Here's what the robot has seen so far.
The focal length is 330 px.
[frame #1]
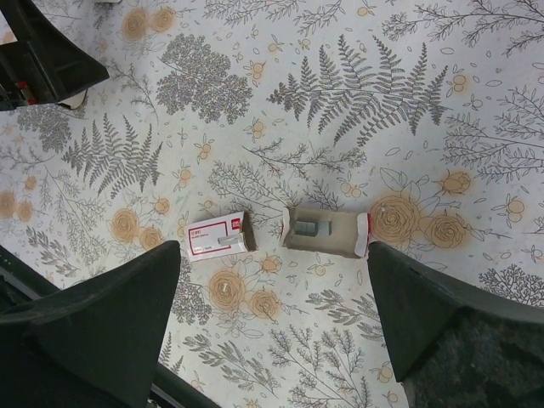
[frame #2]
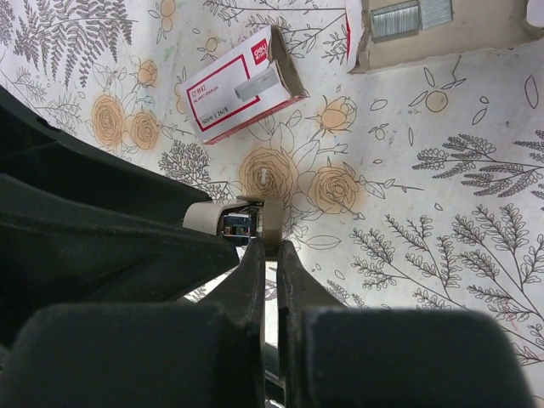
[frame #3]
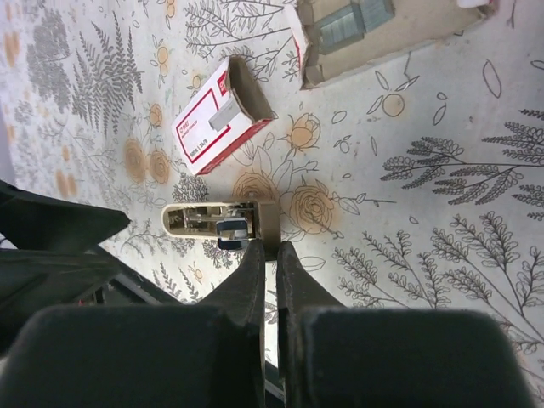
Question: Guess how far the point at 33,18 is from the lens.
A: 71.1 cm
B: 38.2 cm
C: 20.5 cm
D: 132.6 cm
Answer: B

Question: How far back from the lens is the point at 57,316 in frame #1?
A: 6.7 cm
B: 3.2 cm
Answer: A

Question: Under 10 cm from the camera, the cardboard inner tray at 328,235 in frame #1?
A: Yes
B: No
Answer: B

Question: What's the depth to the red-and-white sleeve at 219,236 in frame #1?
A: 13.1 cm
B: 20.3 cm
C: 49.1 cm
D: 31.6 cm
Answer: D

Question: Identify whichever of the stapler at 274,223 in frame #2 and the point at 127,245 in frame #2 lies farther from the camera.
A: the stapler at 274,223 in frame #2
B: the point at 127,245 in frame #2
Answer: A

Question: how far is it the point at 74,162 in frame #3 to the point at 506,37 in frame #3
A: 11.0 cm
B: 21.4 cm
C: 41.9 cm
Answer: C

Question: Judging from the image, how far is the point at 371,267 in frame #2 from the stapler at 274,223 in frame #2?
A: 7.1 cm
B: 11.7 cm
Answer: A

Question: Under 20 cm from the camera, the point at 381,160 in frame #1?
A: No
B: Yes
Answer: A

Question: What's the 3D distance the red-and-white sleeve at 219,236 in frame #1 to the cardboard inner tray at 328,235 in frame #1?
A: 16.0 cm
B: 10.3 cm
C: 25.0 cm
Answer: B

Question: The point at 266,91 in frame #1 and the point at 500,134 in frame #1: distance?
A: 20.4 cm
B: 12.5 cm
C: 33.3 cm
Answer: A

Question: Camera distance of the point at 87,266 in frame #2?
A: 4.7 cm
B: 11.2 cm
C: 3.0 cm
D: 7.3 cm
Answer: B

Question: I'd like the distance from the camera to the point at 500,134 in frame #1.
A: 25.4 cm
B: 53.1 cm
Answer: A

